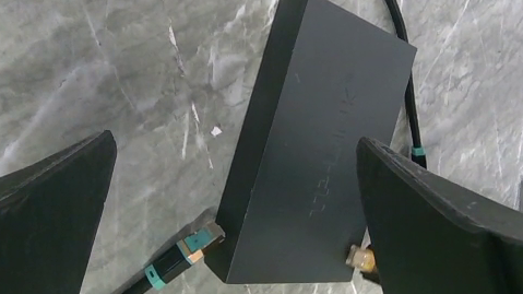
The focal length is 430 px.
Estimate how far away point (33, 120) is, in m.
0.182
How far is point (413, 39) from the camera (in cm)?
31.4
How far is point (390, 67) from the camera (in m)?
0.269
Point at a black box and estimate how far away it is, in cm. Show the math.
Pixel: (331, 83)
Endpoints: (273, 282), (351, 13)
Size in pixels = √((351 - 273)² + (282 - 13)²) = 280 px
Actual size ≈ 15.8 cm
Depth = focal length · actual size / size in pixels = 430 · 15.8 / 280 = 24.3 cm
